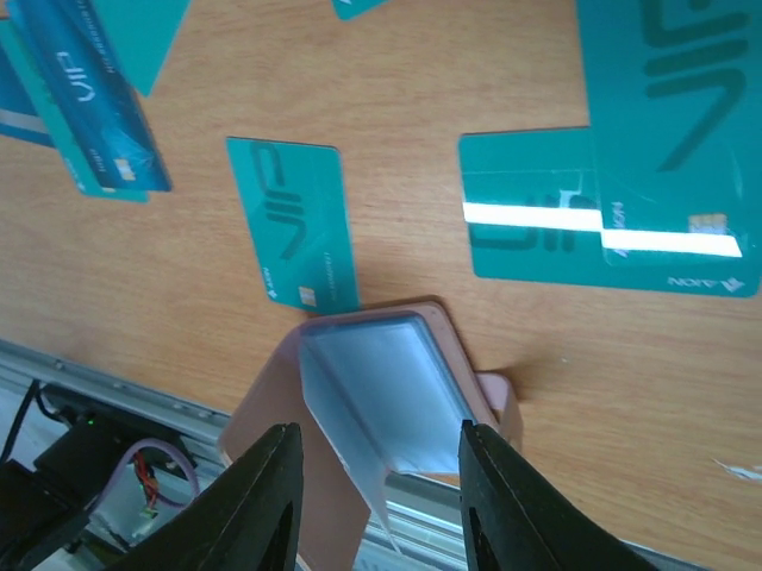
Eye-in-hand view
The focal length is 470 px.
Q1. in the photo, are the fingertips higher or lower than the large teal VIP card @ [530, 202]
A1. Lower.

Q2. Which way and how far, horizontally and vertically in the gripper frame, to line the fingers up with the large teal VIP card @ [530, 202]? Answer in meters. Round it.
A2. Right by 0.05 meters, up by 0.03 meters.

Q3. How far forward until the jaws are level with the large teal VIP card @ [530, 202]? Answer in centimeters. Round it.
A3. 7 centimeters.

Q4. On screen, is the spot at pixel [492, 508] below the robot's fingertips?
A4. Yes.

